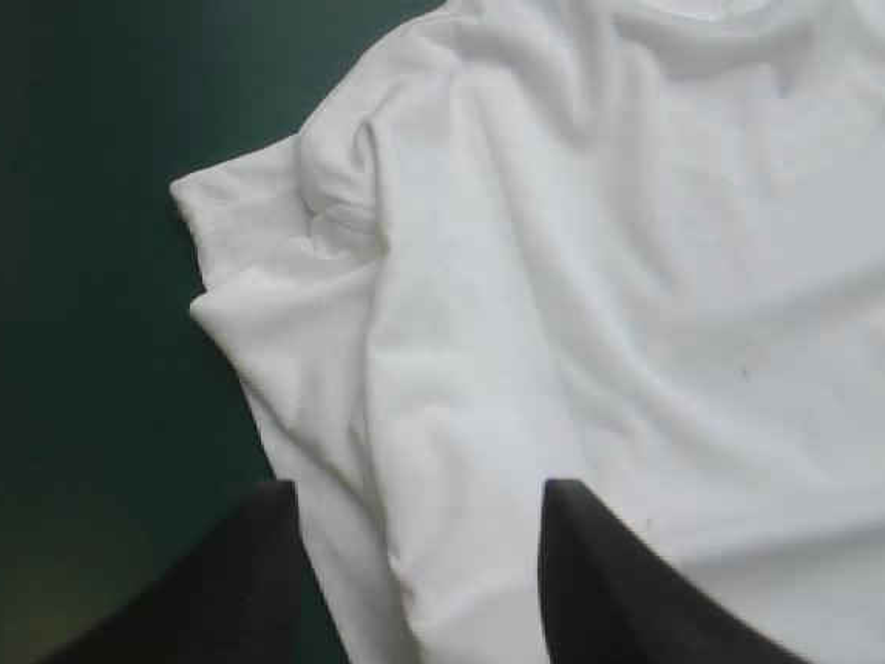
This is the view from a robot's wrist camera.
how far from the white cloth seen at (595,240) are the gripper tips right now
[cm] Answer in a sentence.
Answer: I estimate 22.5 centimetres.
